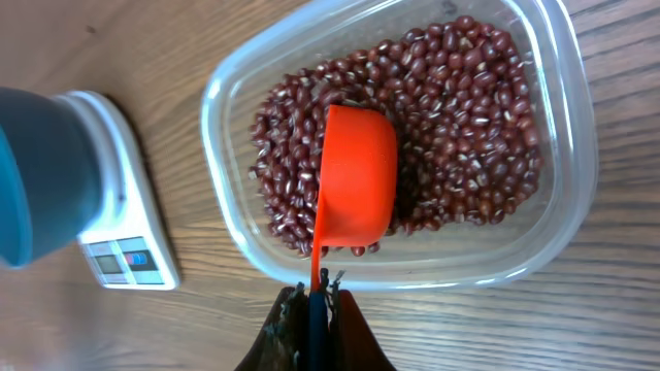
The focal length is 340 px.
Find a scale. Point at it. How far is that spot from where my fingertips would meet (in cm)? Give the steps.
Where the fingertips would meet: pixel (326, 306), depth ≈ 9.5 cm
Scale: pixel (125, 245), depth ≈ 35.3 cm
Forward = object depth - fingertip depth = 35.3 - 9.5 = 25.8 cm
Right of the fingertips ≈ -21.4 cm
Down from the fingertips ≈ 3.1 cm
Total distance = √(forward² + right² + down²) = √(25.8² + (-21.4)² + 3.1²) = 33.7 cm
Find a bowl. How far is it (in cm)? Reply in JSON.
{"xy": [464, 256], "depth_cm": 19.0}
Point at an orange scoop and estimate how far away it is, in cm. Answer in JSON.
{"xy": [358, 163], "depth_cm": 12.6}
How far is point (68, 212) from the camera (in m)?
0.286
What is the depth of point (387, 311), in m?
0.224
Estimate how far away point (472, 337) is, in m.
0.196
